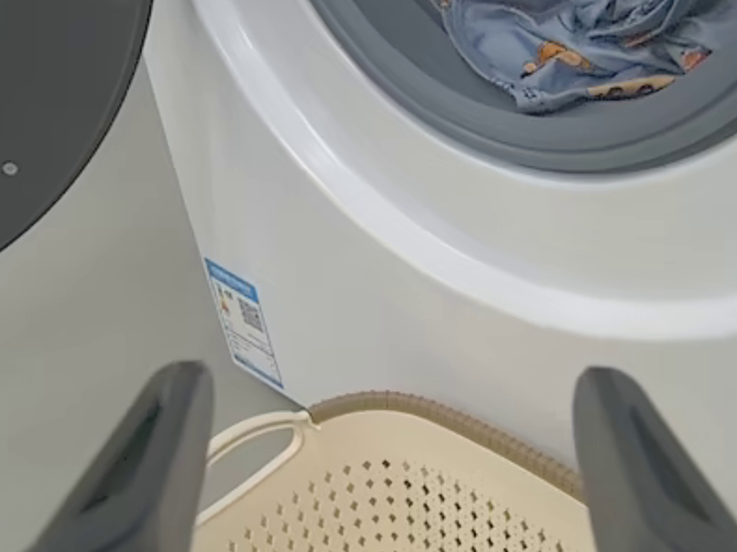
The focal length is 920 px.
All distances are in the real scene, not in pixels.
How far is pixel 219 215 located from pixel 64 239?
16.04 inches

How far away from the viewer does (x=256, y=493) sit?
1.715ft

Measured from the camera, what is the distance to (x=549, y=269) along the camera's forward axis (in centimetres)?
45.2

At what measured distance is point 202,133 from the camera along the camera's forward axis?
0.591 metres

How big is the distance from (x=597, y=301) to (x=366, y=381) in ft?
0.696

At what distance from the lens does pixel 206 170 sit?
0.616 m

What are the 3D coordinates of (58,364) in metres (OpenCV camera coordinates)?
(-0.273, 0.078, 0.805)

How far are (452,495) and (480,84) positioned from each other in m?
0.237

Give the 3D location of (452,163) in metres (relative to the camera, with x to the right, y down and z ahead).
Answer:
(0.043, -0.058, 0.467)

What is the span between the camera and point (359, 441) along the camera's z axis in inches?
21.39

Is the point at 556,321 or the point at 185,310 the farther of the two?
the point at 185,310

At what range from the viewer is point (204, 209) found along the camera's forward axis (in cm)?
65.2

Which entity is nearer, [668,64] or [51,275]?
[668,64]

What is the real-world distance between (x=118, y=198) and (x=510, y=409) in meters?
0.661

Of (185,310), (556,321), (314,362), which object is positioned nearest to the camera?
(556,321)

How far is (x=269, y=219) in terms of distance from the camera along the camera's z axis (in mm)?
589

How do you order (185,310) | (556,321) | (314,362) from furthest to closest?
(185,310) → (314,362) → (556,321)

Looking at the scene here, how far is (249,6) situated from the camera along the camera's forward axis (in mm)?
514

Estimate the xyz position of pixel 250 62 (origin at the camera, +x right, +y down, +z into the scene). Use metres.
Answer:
(-0.068, -0.125, 0.528)

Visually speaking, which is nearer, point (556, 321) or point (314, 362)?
point (556, 321)

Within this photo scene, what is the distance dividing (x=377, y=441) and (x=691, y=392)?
20.1 centimetres

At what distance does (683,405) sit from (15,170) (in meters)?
0.374

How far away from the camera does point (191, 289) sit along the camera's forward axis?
87.8cm
